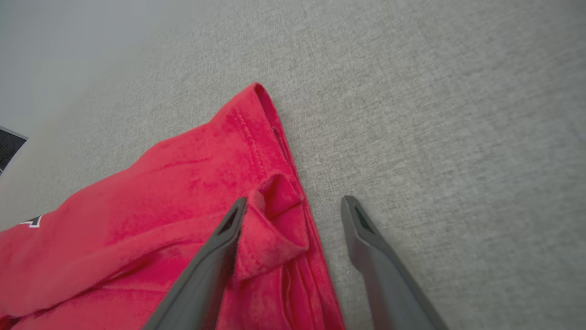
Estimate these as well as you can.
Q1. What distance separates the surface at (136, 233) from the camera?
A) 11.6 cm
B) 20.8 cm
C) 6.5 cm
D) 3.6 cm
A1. A

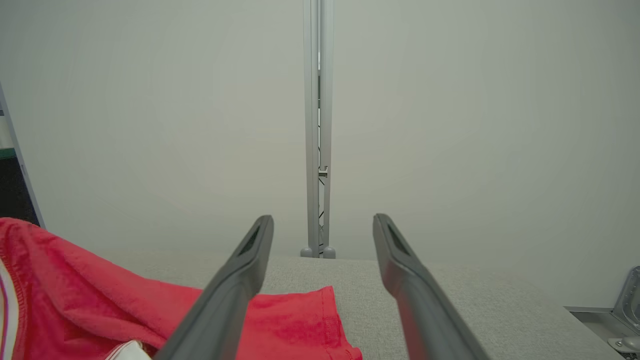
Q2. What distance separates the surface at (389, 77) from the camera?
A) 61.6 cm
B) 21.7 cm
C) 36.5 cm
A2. A

